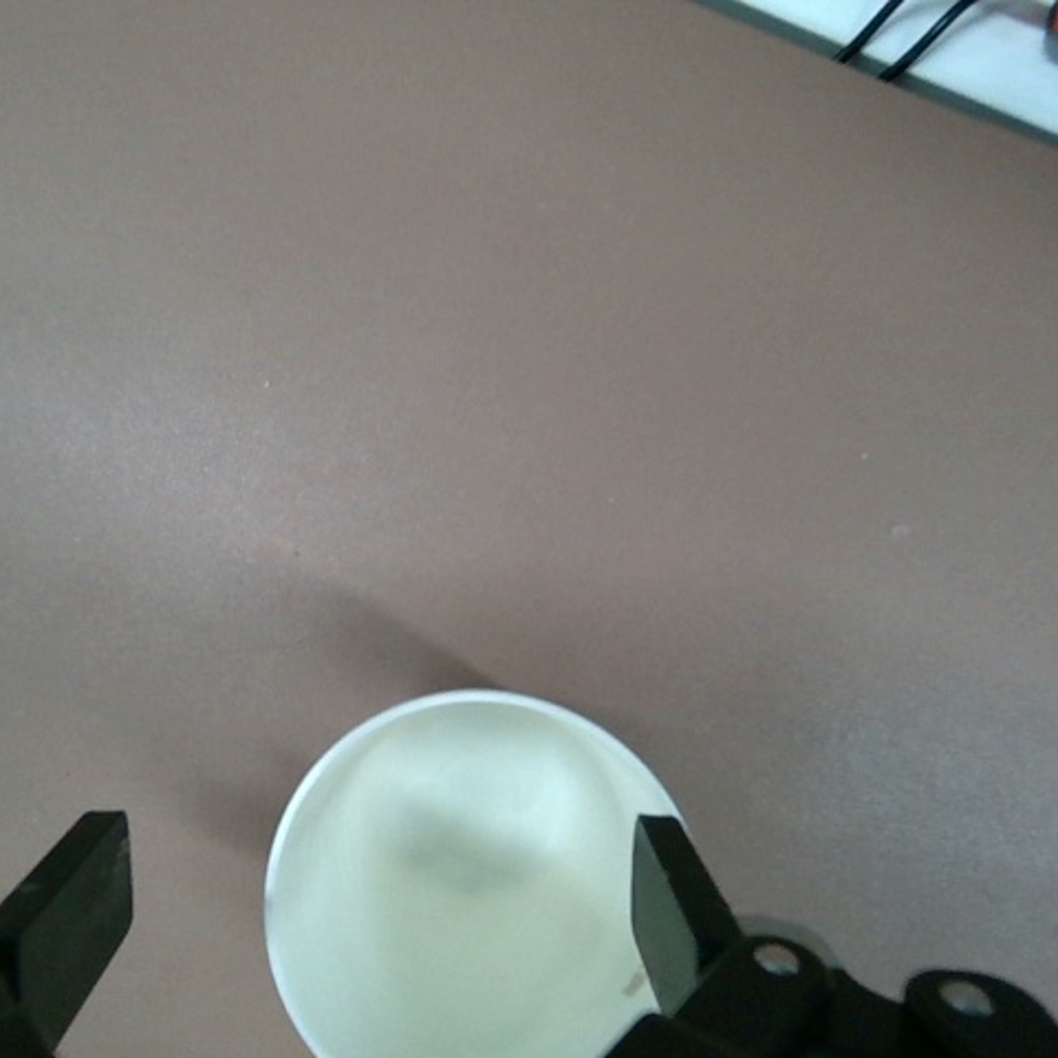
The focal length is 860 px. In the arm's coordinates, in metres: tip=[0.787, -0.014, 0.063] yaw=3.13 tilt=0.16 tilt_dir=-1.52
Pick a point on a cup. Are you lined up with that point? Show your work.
Cup: at (450, 871)
Going straight down, the gripper lands at: (399, 790)
Offset right in the image: about 0.013 m
Offset up in the image: about -0.022 m
Image right, in the arm's axes = (cos(yaw), sin(yaw)) = (cos(3.13), sin(3.13)) = (-1.000, 0.012)
Image up, in the arm's axes = (-sin(yaw), cos(yaw)) = (-0.012, -1.000)
Move = offset right * image right + offset up * image up = 0.013 * (-1.000, 0.012) + (-0.022) * (-0.012, -1.000) = (-0.013, 0.022) m
New position = tip + move = (0.787, -0.014) + (-0.013, 0.022) = (0.774, 0.008) m
Length of the move = sqrt((-0.013)^2 + 0.022^2) = 0.026 m
Lined up (within 0.02 m)? 0.026 >= 0.02, so no
